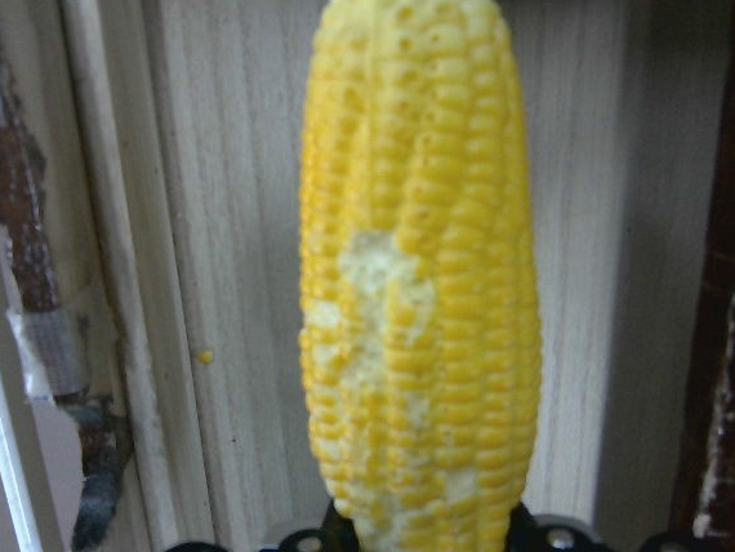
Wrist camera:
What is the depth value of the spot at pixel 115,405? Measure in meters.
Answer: Around 0.168 meters.
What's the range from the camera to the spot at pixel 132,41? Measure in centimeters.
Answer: Around 17.1 centimeters.
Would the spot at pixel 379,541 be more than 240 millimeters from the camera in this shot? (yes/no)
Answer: No.
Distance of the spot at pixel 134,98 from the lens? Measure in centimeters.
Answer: Around 17.1 centimeters.
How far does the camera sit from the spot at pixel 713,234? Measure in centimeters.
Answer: Around 13.1 centimeters.
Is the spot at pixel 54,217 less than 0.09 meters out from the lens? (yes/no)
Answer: No.
